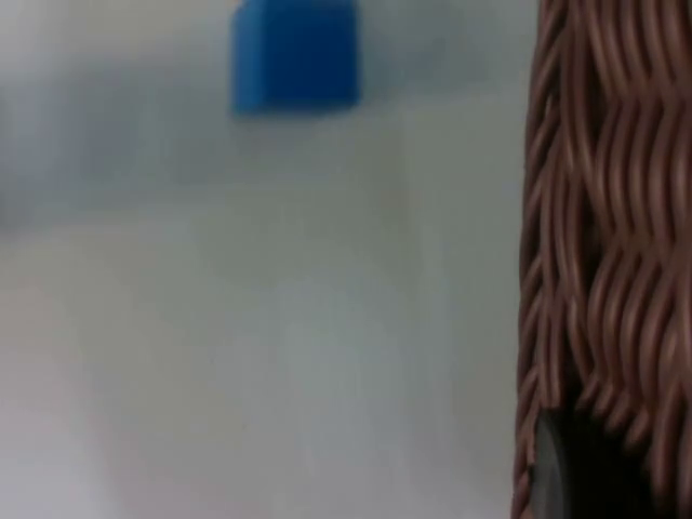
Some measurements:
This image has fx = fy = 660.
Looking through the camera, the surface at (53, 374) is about 18.5 cm away.
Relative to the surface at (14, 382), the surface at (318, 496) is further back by 3.9 cm.
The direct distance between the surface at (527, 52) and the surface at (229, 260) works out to 13.4 cm.
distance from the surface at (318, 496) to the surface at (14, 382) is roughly 10.0 cm
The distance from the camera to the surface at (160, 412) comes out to 19.8 cm.
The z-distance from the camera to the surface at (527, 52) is 24.6 cm.
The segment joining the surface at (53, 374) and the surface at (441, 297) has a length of 12.7 cm.
